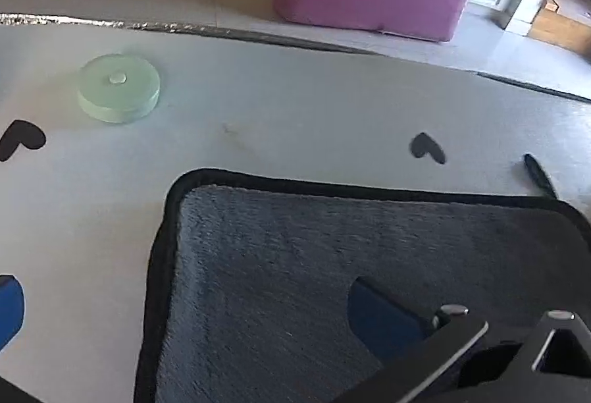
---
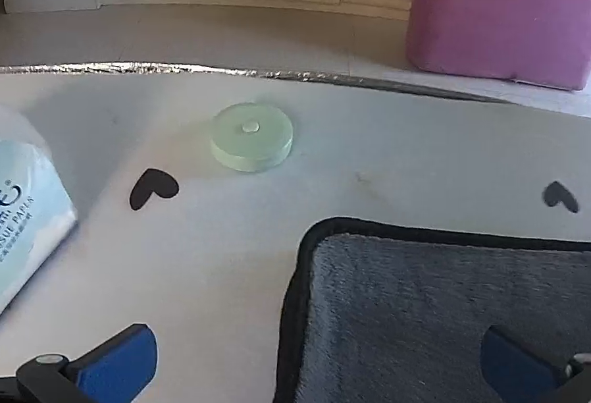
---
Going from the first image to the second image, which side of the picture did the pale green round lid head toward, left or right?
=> right
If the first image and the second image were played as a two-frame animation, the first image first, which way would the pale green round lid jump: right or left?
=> right
